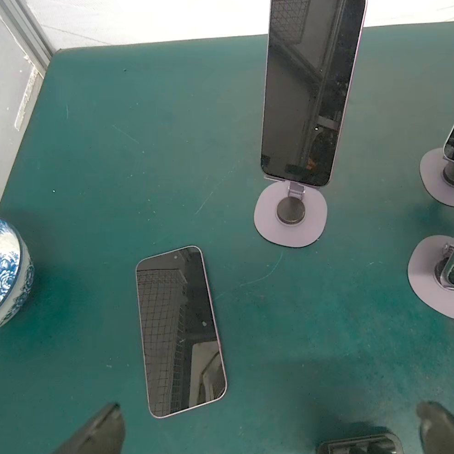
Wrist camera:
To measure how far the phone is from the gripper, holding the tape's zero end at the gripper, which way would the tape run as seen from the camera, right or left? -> left
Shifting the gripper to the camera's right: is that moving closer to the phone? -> no
